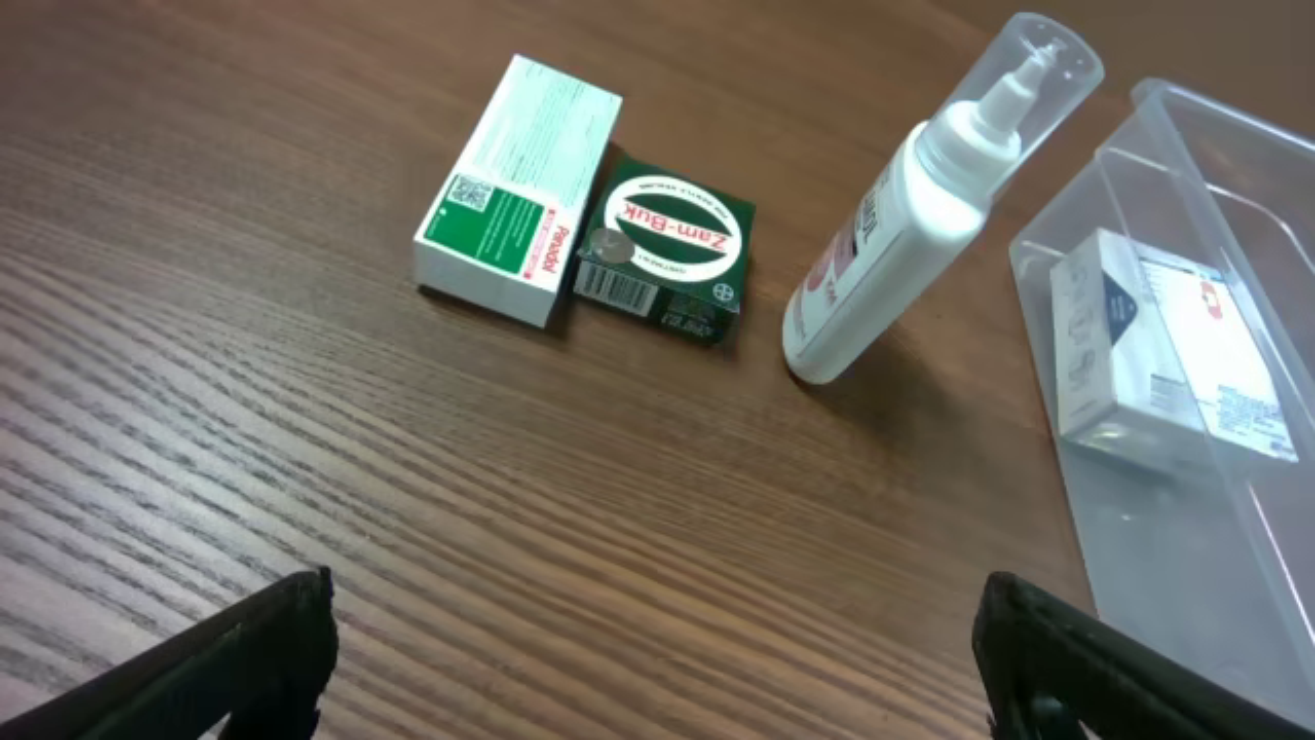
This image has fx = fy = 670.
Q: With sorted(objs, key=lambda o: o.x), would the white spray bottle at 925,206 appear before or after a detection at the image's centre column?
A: after
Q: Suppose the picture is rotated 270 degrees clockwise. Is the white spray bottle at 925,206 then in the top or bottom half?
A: top
